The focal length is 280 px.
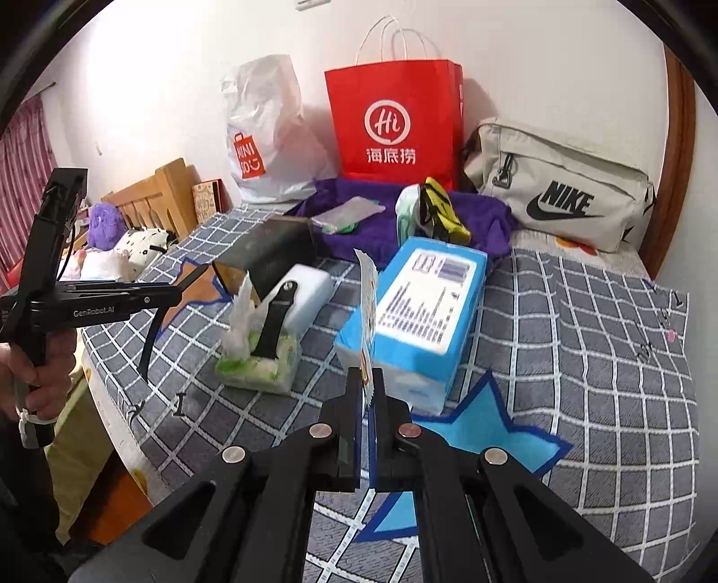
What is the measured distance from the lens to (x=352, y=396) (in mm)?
97

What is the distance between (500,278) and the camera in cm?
31.5

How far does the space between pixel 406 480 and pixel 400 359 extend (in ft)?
0.40

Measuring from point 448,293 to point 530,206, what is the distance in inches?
11.60

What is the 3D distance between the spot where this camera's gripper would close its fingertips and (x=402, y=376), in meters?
0.07

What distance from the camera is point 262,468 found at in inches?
2.56

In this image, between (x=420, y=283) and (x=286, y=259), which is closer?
(x=420, y=283)

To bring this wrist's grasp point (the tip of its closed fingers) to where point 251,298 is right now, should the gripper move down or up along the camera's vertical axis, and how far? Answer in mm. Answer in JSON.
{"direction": "up", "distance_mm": 45}

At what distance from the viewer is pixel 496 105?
39.3 cm

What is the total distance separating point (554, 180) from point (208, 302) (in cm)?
55.5

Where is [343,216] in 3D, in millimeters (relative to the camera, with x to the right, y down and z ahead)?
(-35, -147, 443)

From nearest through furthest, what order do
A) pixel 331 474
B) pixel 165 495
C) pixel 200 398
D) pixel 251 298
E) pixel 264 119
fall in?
pixel 331 474
pixel 165 495
pixel 200 398
pixel 251 298
pixel 264 119

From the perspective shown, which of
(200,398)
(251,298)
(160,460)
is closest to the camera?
(160,460)

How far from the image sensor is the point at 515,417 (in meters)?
0.19

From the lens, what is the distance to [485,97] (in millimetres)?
392

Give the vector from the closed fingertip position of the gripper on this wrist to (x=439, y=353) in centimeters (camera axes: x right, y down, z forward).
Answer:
(5.0, -0.3, 5.7)

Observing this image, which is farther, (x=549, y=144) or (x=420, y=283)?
(x=549, y=144)

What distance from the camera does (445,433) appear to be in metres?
0.19

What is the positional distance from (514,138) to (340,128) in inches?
12.63

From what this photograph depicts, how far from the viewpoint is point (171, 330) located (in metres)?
0.31

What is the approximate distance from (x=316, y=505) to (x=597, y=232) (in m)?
0.54

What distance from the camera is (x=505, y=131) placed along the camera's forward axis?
34.6 centimetres

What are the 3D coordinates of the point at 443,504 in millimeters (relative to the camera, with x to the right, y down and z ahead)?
(18, 45, 49)

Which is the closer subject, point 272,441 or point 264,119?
point 272,441

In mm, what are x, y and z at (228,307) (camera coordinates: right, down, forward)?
(-181, 3, 334)

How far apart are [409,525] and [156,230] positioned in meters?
1.55

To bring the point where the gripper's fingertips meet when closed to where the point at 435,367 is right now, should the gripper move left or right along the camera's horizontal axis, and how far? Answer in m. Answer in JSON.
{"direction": "right", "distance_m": 0.046}
